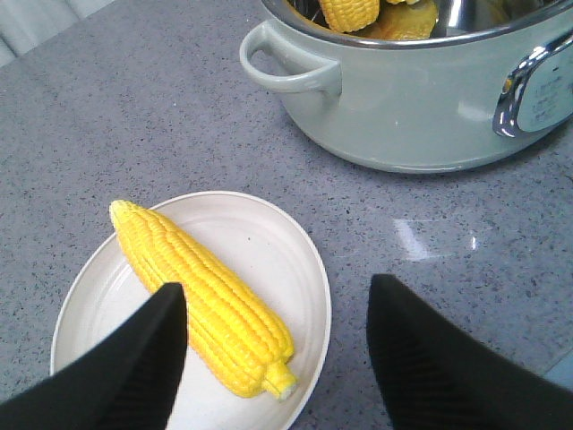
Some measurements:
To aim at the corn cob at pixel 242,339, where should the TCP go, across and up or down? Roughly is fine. 2 centimeters left; 10 centimeters down
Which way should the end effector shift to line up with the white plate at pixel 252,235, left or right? left
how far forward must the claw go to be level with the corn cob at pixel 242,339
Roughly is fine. 11 centimeters
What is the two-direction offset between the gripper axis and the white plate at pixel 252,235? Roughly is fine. 2 centimeters left; 8 centimeters down
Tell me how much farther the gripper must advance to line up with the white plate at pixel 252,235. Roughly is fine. 21 centimeters
